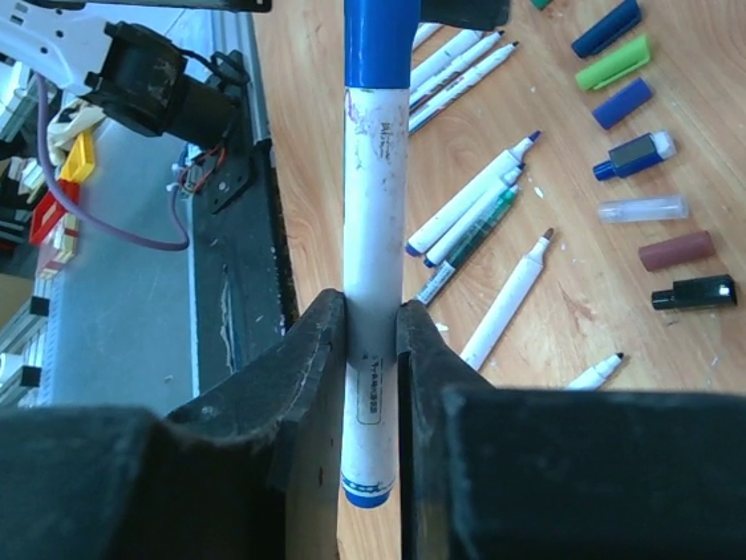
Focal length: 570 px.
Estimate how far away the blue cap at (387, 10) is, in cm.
12.2
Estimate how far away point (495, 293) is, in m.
0.33
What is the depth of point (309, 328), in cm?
11.7
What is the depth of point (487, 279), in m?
0.34
